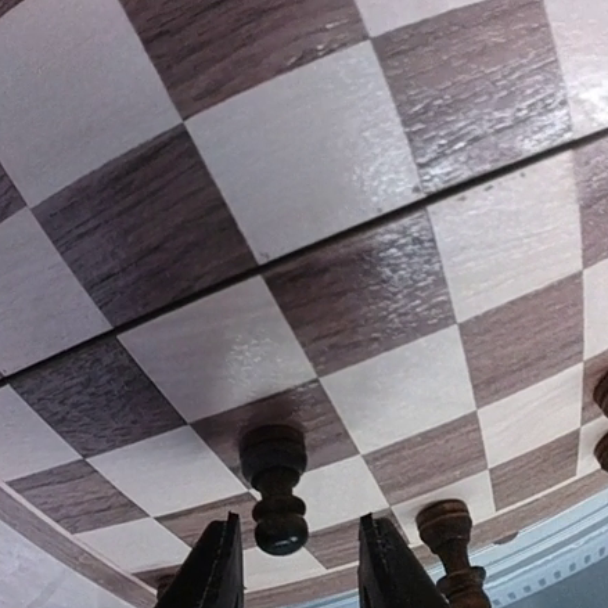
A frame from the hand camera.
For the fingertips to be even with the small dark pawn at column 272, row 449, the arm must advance 0.017 metres.
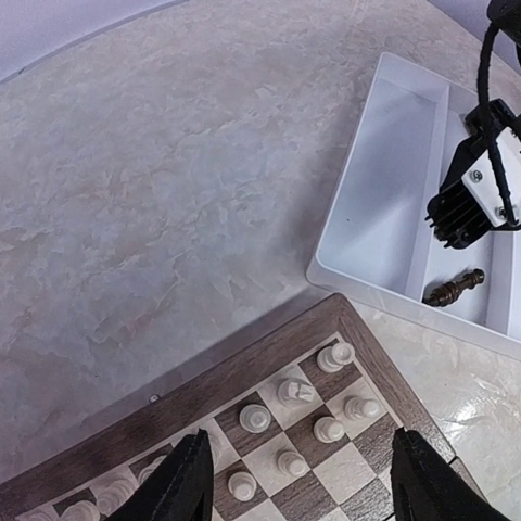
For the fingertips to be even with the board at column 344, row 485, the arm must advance 0.062 metres.
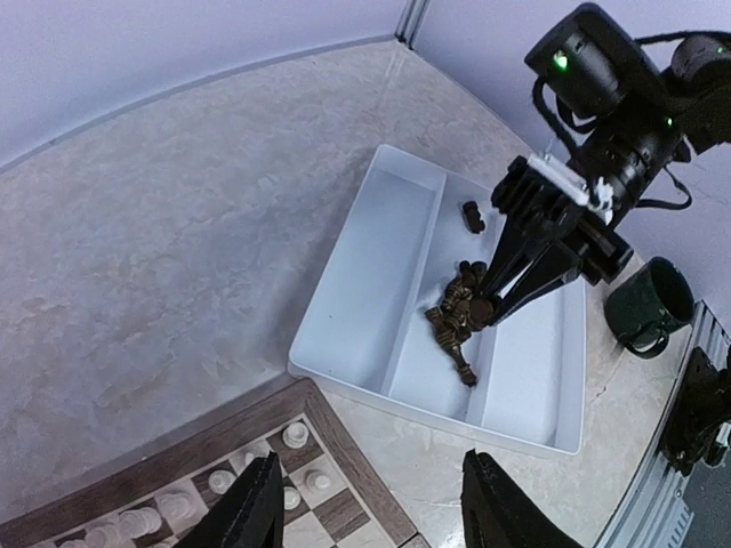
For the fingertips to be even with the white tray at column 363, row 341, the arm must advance 0.220 metres.
